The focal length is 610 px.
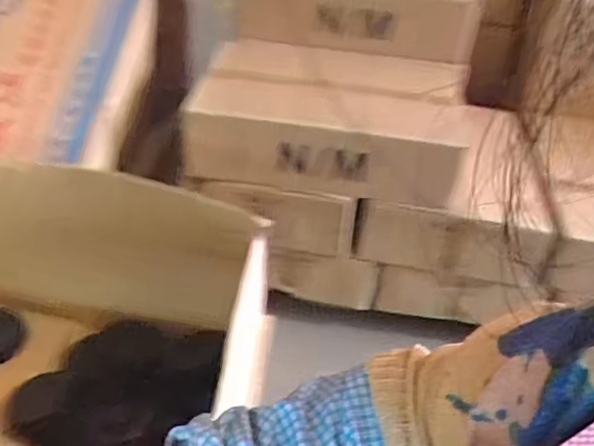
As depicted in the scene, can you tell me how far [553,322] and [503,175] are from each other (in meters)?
1.264

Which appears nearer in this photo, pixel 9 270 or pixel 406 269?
pixel 9 270

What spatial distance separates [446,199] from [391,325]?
0.449 m

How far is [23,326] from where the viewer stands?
1.220m

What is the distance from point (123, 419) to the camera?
1.022 meters

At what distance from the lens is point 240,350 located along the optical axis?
3.597 ft

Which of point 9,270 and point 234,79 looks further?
point 234,79

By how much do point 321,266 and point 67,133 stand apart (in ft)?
2.364

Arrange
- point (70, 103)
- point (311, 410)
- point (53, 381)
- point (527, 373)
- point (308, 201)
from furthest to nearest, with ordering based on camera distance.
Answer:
point (308, 201)
point (70, 103)
point (53, 381)
point (311, 410)
point (527, 373)

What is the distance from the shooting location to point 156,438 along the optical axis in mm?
1025

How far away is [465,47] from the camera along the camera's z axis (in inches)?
76.43

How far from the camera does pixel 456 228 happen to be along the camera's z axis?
1569 mm

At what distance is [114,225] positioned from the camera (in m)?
1.071

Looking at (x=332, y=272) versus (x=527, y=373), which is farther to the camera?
(x=332, y=272)

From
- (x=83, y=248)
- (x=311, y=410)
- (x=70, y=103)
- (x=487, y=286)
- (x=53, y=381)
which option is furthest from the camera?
(x=487, y=286)

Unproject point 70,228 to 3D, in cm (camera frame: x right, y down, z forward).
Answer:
(-40.3, 1.0, 109.0)

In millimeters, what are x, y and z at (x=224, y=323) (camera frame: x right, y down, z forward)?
(-145, 201, 1228)

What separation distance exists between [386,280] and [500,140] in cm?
47.9

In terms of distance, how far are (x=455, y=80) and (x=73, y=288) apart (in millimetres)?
1295

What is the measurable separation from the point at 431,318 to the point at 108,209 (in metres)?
1.078

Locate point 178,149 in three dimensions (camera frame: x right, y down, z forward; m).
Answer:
(-0.277, -0.172, 1.437)

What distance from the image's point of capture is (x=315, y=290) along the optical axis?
5.570ft

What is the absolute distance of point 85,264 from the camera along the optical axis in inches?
45.31
